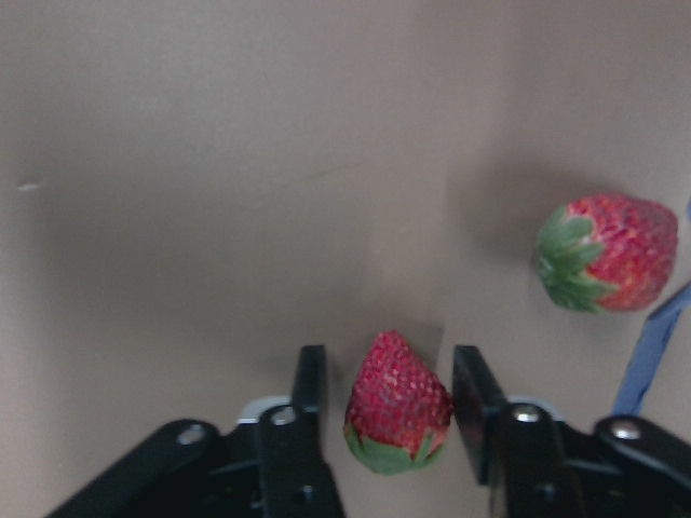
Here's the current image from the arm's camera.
1. How far from the spot at (x=137, y=373) is the spot at (x=542, y=395)? Measure in centimetres.
13.1 centimetres
2. How far from the spot at (x=593, y=186) is the spot at (x=430, y=30)? Measure in centimetres.
6.2 centimetres
3. How far from the spot at (x=394, y=357) is the spot at (x=629, y=186)? Measure in centimetres.
8.2 centimetres
4. Verify: the spot at (x=629, y=186) has smaller depth from the camera than the spot at (x=542, y=395).
Yes
5. Let me know the depth of the spot at (x=578, y=332). Measure in centimetres.
15.8 centimetres
6. Camera distance of the spot at (x=394, y=357)? Measure in centimetres.
14.4 centimetres
